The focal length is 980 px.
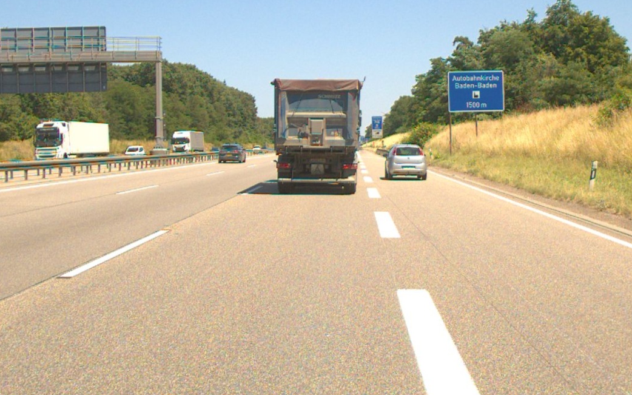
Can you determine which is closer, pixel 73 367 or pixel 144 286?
pixel 73 367

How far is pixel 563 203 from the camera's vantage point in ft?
83.4

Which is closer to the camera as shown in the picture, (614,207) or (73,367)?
(73,367)

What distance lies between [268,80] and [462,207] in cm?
719

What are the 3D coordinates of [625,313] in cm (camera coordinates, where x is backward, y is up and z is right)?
(-895, -101, 283)

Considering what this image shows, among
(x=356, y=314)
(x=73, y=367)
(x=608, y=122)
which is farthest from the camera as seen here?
(x=608, y=122)

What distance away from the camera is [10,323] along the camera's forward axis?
855 cm

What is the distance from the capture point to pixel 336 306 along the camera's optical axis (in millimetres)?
9506

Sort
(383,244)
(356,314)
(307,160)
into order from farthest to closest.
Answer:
(307,160)
(383,244)
(356,314)

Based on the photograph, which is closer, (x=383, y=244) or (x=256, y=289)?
(x=256, y=289)

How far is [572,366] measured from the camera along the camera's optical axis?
6875 millimetres

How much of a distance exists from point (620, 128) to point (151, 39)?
45.7 m

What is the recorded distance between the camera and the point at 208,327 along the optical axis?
8.33 meters

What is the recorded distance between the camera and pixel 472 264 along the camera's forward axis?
1265cm

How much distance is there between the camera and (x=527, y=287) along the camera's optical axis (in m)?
10.6

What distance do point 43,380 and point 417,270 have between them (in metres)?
6.28

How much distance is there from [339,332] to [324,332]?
0.55 feet

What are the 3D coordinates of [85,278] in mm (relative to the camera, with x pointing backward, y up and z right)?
(-11316, -873, -2621)

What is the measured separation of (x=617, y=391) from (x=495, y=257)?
7.34m

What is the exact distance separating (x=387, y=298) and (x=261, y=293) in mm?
1333

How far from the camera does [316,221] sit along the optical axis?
64.5 ft

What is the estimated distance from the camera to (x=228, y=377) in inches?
258

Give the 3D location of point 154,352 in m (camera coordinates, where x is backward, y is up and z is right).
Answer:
(-7.35, -1.08, -1.19)
